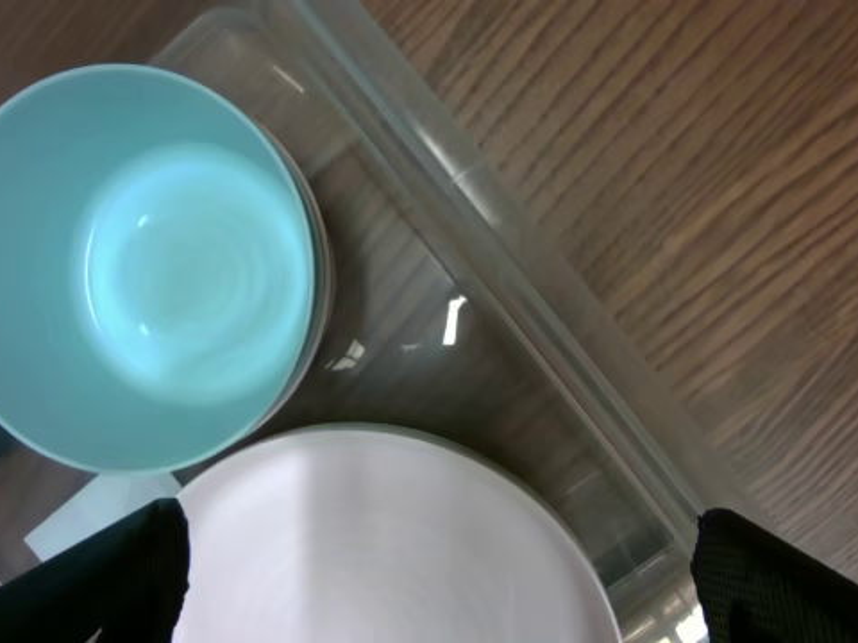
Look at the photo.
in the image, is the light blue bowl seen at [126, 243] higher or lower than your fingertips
higher
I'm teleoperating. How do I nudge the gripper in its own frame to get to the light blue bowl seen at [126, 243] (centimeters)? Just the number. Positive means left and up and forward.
[11.8, 0.5, 13.4]
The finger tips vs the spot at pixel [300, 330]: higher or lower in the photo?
lower
